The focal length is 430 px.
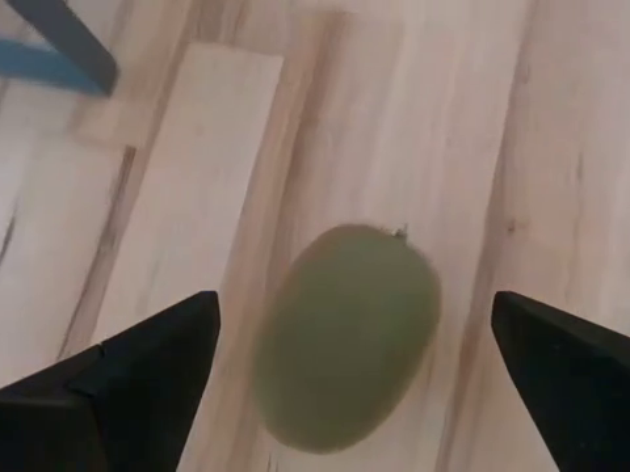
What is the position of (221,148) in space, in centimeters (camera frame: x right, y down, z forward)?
(-3.6, -3.4, 16.5)

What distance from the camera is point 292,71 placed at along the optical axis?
0.17m

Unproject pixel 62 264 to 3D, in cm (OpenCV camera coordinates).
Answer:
(-9.6, 1.1, 16.2)

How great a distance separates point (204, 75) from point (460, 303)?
0.433 ft

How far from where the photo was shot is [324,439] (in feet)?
0.42

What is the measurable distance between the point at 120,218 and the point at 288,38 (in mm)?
97

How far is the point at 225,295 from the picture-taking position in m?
0.16

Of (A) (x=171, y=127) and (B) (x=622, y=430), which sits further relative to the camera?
(A) (x=171, y=127)

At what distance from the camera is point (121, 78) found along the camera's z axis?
0.17m

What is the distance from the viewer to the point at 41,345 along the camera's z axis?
158 mm

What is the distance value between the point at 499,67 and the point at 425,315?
101 millimetres

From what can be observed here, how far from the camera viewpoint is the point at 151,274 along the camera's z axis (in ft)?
0.52

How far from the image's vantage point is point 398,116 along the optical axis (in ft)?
0.54

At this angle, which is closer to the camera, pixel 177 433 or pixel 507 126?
pixel 177 433

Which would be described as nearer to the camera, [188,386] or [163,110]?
[188,386]

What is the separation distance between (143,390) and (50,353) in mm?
113

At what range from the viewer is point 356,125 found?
164mm

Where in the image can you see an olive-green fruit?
(348, 333)
